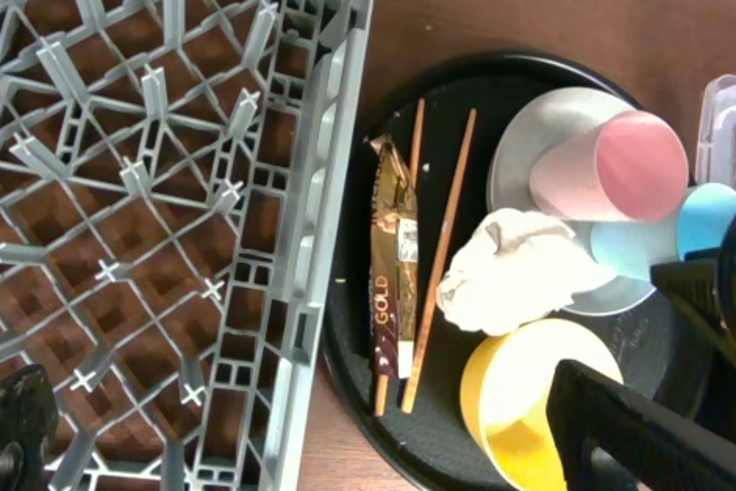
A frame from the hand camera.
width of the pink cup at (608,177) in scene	6.8 centimetres.
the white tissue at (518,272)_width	7.7 centimetres.
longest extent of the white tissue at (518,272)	11.0 centimetres.
